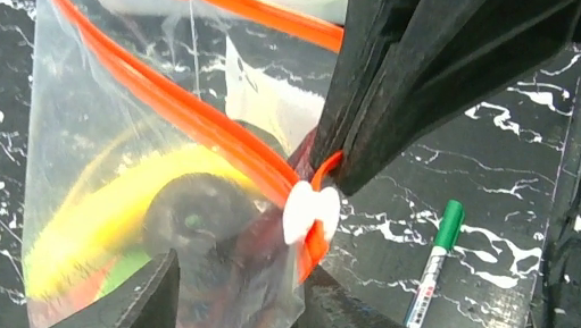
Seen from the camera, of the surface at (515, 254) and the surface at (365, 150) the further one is the surface at (515, 254).
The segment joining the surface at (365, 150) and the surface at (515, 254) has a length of 27.4 cm.
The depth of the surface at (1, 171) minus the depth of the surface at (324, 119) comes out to 29.2 cm.
